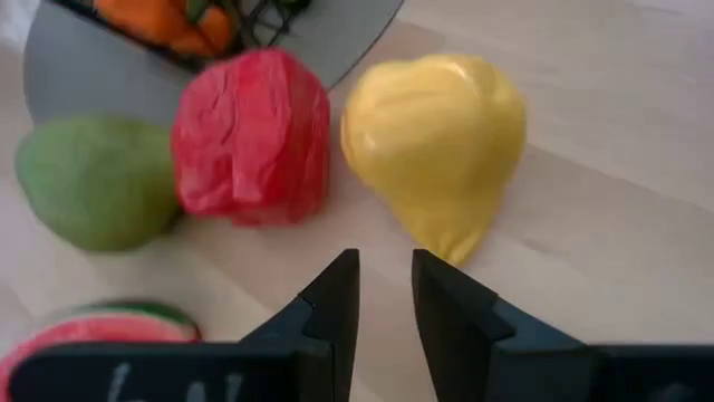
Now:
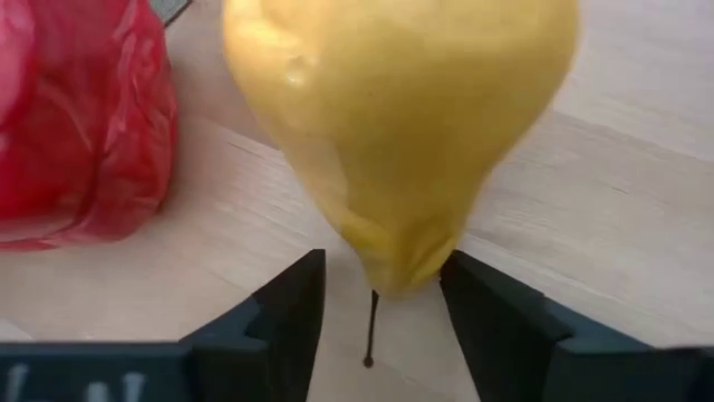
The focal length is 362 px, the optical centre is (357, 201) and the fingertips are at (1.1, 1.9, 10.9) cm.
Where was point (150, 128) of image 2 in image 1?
[321, 160]
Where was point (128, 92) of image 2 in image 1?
[315, 140]
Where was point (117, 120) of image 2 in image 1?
[310, 156]
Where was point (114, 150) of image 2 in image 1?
[307, 172]
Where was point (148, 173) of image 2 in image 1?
[318, 186]
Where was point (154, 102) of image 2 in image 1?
[323, 146]
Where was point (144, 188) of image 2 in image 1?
[314, 194]
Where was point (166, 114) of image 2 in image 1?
[326, 153]
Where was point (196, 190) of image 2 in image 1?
[335, 199]
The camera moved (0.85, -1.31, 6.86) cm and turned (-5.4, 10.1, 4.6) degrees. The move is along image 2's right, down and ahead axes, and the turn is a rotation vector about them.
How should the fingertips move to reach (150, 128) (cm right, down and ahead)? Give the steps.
Match in image 1: (321, 160)
Lens distortion: small
With the camera's turn undone = (321, 160) rotated by (5.4, -10.1, -4.6) degrees = (249, 129)
Shift in x = 249 - 150 = 99 px
Pixels from centre = 249 - 357 = -108 px
Depth = (focal length * move right - pixels from centre * move ahead) / shift = (362 * 0.85 - (-108) * 6.86) / 99 = (307.7 - (-740.88)) / 99 = 1048.58 / 99 = 10.6 cm
Right of the camera = (x - centre x) * depth / focal length = (150 - 357) * 10.6 / 362 = -6.1 cm
Down from the camera = (y - centre y) * depth / focal length = (128 - 201) * 10.6 / 362 = -2.1 cm
From the fingertips = (right, down, depth) - fingertips = (-6.1, -2.1, 10.6) - (1.1, 1.9, 10.9) = (-7.2, -4.0, -0.3) cm
Would the fingertips close on that exact spot? no
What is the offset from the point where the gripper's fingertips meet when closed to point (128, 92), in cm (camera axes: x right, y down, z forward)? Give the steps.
Match in image 1: (315, 140)
Lens distortion: small
With the camera's turn undone = (315, 140) rotated by (5.4, -10.1, -4.6) degrees = (240, 108)
Shift in x = 240 - 128 = 112 px
Pixels from centre = 240 - 357 = -117 px
Depth = (focal length * move right - pixels from centre * move ahead) / shift = (362 * 0.85 - (-117) * 6.86) / 112 = (307.7 - (-802.62)) / 112 = 1110.32 / 112 = 9.9 cm
Right of the camera = (x - centre x) * depth / focal length = (128 - 357) * 9.9 / 362 = -6.3 cm
Down from the camera = (y - centre y) * depth / focal length = (92 - 201) * 9.9 / 362 = -3.0 cm
From the fingertips = (right, down, depth) - fingertips = (-6.3, -3.0, 9.9) - (1.1, 1.9, 10.9) = (-7.4, -4.9, -1.0) cm
Would the fingertips close on that exact spot? no
